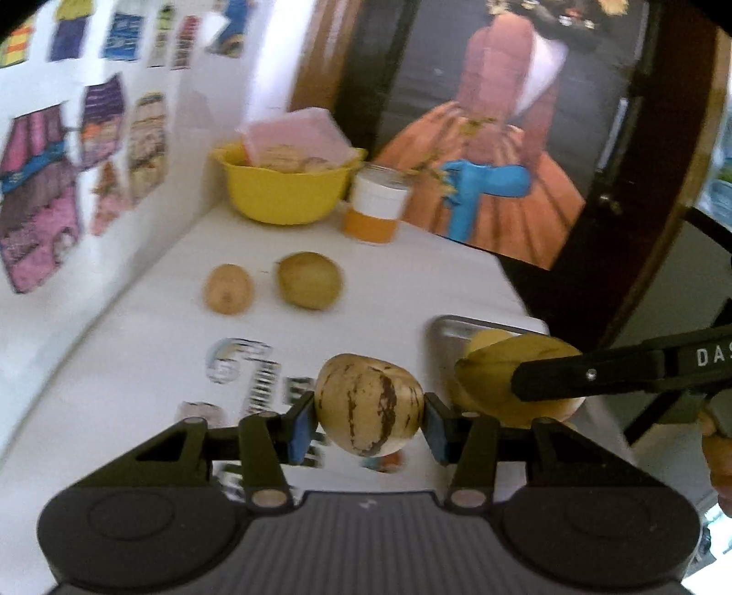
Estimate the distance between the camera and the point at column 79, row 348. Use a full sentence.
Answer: The range from the camera to the point at column 79, row 348 is 20.0 centimetres.
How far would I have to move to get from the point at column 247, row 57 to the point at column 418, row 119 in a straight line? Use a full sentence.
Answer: The vector from the point at column 247, row 57 to the point at column 418, row 119 has a length of 42.5 centimetres.
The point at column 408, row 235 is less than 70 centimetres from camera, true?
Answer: yep
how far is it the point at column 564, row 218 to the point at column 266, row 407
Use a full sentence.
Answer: The point at column 564, row 218 and the point at column 266, row 407 are 91.4 centimetres apart.
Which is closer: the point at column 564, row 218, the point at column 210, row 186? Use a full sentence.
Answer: Of the point at column 564, row 218 and the point at column 210, row 186, nearest the camera position is the point at column 210, row 186.
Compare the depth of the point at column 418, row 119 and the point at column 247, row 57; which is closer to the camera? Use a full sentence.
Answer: Of the point at column 418, row 119 and the point at column 247, row 57, the lower depth value goes to the point at column 247, row 57.
